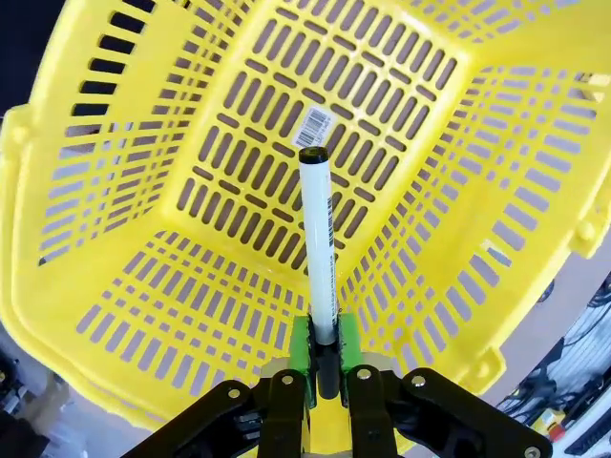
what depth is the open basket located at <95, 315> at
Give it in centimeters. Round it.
20cm.
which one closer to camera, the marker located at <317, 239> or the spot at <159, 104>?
The marker located at <317, 239>.
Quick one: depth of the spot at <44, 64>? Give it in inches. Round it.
4in.
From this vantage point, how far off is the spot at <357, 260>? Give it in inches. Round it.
13in.
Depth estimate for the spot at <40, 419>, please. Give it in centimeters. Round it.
121cm.
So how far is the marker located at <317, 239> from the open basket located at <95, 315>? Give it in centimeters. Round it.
17cm.
